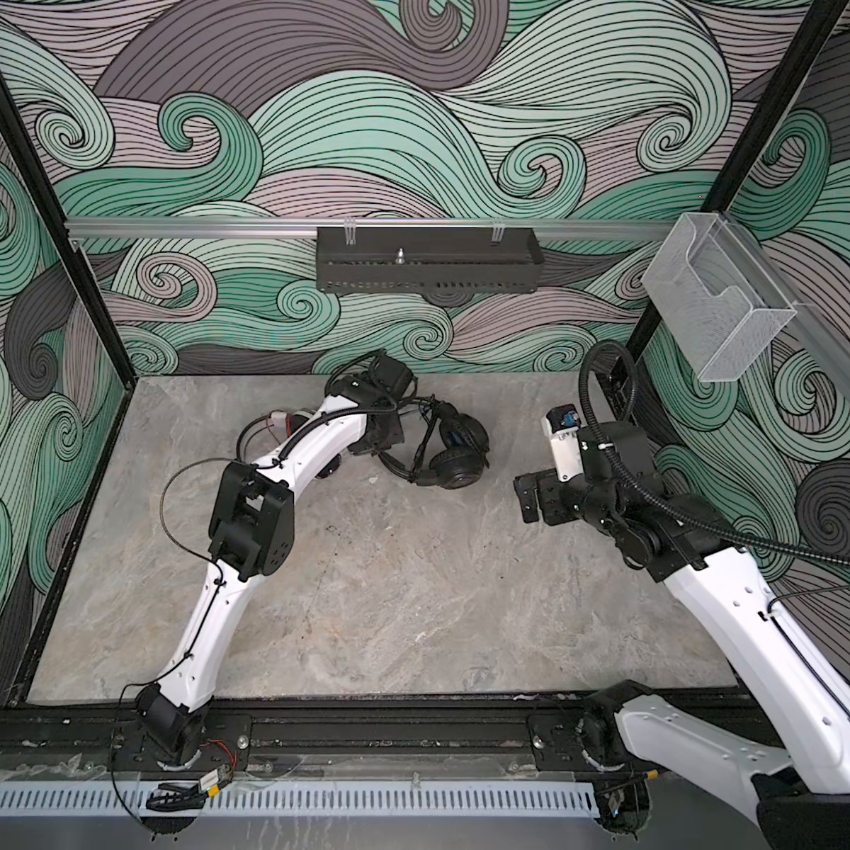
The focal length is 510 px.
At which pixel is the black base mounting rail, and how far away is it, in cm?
(379, 746), 76.1 cm
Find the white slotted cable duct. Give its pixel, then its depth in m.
(0, 800), 0.706 m
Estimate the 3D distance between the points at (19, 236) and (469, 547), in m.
0.969
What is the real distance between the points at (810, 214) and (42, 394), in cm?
129.9
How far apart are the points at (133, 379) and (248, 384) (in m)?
0.284
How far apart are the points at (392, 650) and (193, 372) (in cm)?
80.6
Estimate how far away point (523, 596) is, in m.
0.896
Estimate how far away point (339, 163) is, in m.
0.915
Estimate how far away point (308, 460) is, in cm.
64.6
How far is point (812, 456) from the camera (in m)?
0.770
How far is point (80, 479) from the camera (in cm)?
107.3
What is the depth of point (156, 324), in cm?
117.4
